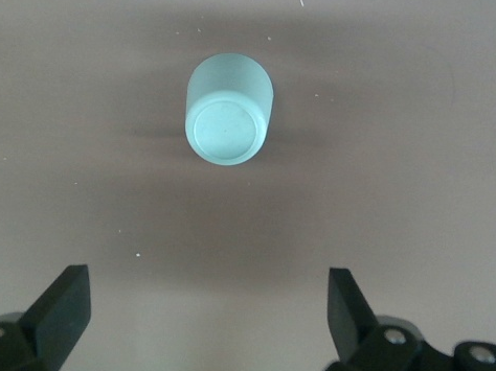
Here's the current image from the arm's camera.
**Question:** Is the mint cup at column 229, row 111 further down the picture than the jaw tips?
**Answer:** no

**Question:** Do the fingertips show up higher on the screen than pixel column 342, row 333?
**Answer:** yes

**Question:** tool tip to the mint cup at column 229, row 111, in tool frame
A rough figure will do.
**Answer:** 0 centimeters to the right, then 6 centimeters up, then 12 centimeters forward

